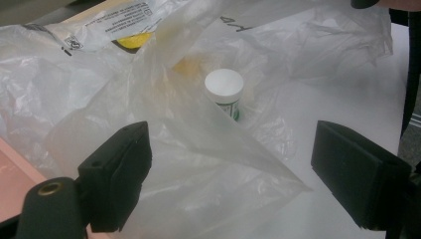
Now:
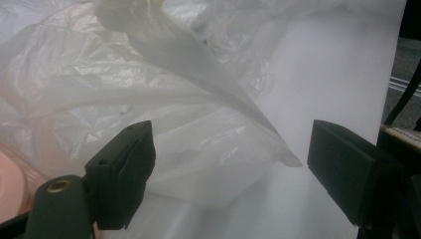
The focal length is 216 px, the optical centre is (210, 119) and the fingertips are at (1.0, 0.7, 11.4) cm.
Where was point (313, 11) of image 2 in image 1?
[329, 77]
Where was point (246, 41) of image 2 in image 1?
[270, 104]
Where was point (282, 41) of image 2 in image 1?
[302, 105]
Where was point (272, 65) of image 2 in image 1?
[295, 131]
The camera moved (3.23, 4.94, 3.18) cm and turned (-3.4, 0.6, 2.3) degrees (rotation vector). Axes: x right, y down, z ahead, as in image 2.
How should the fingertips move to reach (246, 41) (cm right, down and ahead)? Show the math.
In image 1: (270, 104)
Lens distortion: small
Without the rotation = (270, 104) rotated by (3.4, -0.6, -2.3) degrees = (267, 89)
Shift in y = 89 - 41 = 48 px
Pixels from centre = 89 - 119 = -30 px
Depth = (focal length · move down - pixels from centre · move ahead) / shift = (216 · 4.94 - (-30) · 3.18) / 48 = (1067.04 - (-95.4)) / 48 = 1162.44 / 48 = 24.2 cm
Right of the camera = (x - centre x) · depth / focal length = (246 - 210) · 24.2 / 216 = 4.0 cm
Down from the camera = (y - centre y) · depth / focal length = (41 - 119) · 24.2 / 216 = -8.7 cm
From the fingertips = (right, down, depth) - fingertips = (4.0, -8.7, 24.2) - (1.0, 0.7, 11.4) = (3.0, -9.4, 12.8) cm
Would closing now pinch that exact spot? no
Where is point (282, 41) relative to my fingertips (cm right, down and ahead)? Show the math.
In image 1: (302, 105)
Lens distortion: small
Without the rotation = (302, 105) rotated by (3.4, -0.6, -2.3) degrees = (299, 89)
Shift in y = 89 - 41 = 48 px
Pixels from centre = 89 - 119 = -30 px
Depth = (focal length · move down - pixels from centre · move ahead) / shift = (216 · 4.94 - (-30) · 3.18) / 48 = (1067.04 - (-95.4)) / 48 = 1162.44 / 48 = 24.2 cm
Right of the camera = (x - centre x) · depth / focal length = (282 - 210) · 24.2 / 216 = 8.1 cm
Down from the camera = (y - centre y) · depth / focal length = (41 - 119) · 24.2 / 216 = -8.7 cm
From the fingertips = (right, down, depth) - fingertips = (8.1, -8.7, 24.2) - (1.0, 0.7, 11.4) = (7.1, -9.4, 12.8) cm
Would closing now pinch that exact spot? no
